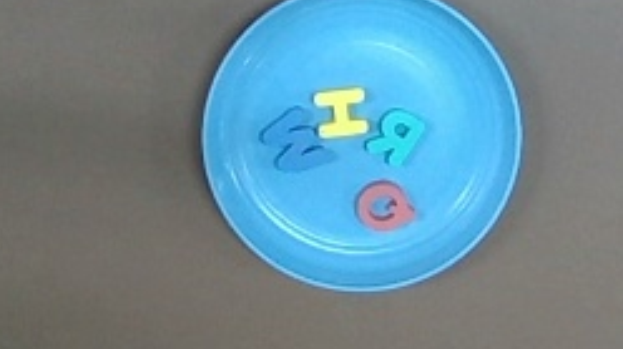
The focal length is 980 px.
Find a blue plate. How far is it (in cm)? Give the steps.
Location: (360, 124)
Endpoints: (204, 136), (521, 136)
Size in pixels = 521 - 204 = 317 px
Actual size ≈ 19.6 cm
Depth = focal length × actual size / size in pixels = 980 × 19.6 / 317 = 60.6 cm
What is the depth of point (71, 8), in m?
0.607
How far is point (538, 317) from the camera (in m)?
0.647
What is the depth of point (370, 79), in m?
0.612
